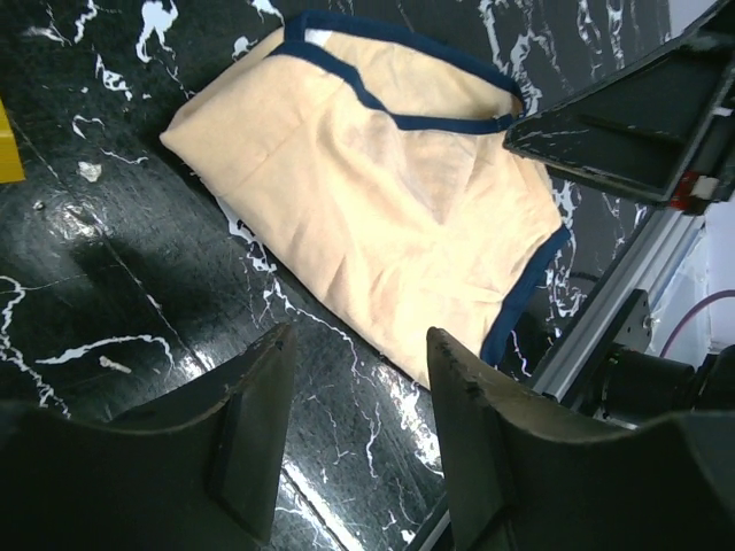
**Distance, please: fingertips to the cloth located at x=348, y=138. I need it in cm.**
7.3

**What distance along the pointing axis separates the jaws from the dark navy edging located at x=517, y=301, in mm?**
90

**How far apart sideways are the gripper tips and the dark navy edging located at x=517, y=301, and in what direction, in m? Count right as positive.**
0.094

